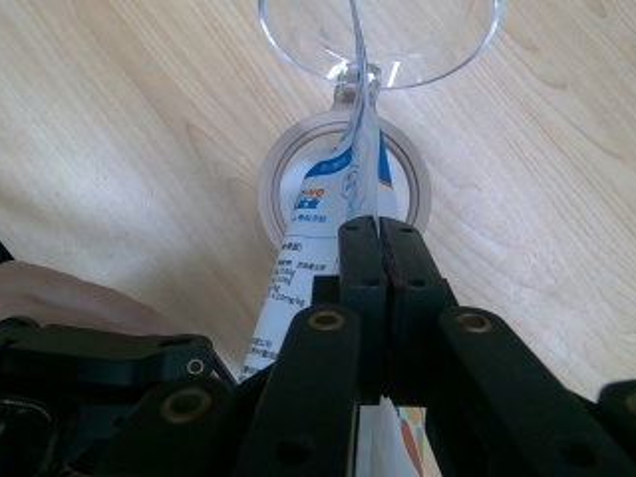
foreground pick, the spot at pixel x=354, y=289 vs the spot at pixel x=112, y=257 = The spot at pixel x=354, y=289
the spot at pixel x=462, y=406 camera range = 0.065 m
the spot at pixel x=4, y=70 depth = 0.287 m
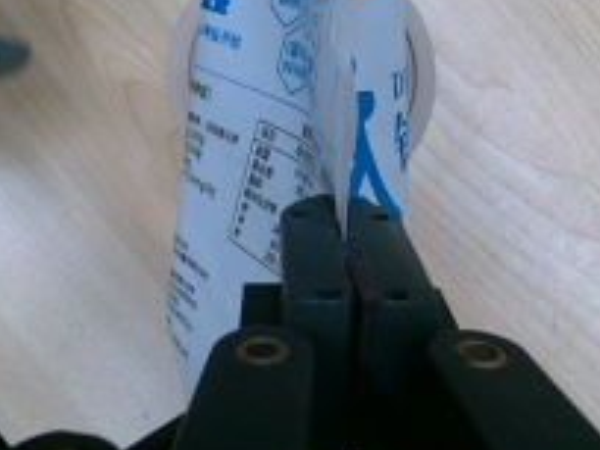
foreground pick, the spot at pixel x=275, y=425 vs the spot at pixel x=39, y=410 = The spot at pixel x=275, y=425
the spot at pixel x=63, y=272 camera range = 0.271 m
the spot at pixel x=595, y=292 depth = 0.287 m
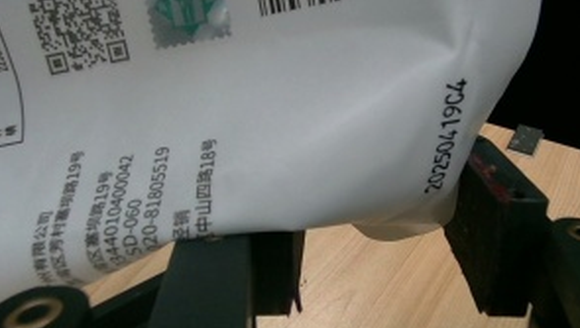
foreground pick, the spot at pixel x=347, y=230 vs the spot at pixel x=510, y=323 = The spot at pixel x=510, y=323
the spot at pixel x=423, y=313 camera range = 0.215 m
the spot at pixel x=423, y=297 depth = 0.223 m
